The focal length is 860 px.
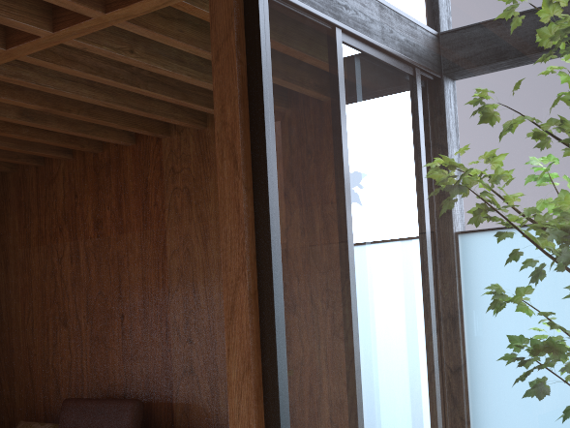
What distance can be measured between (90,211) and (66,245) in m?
0.31

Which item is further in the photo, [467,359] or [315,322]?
[315,322]

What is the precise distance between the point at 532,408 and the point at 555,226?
0.48 meters

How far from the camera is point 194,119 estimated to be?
16.0ft

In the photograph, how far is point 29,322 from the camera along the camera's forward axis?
5.68 m

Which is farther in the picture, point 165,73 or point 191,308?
point 191,308

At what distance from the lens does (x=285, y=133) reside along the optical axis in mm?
2759

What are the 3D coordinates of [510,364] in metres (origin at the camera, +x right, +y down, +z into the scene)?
(0.60, 0.40, 2.31)

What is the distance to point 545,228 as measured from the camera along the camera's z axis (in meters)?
2.29

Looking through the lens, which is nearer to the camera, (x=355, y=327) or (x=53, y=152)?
(x=355, y=327)

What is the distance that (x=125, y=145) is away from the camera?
209 inches

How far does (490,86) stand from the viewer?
2.41 meters

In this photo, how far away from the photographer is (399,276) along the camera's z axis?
250 centimetres

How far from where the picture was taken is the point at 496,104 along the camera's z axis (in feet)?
7.84

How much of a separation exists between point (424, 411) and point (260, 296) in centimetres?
63

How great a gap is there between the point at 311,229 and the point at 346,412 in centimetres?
57

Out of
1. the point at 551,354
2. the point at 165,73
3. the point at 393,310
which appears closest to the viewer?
the point at 551,354

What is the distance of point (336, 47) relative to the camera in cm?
268

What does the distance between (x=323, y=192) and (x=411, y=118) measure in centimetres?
35

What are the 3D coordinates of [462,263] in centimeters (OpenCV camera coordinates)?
(49, 14, 240)

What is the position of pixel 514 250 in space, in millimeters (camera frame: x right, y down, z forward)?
(608, 98, 2328)

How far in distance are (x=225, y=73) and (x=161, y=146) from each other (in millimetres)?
2399

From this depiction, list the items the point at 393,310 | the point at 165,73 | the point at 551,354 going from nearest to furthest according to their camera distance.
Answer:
the point at 551,354, the point at 393,310, the point at 165,73
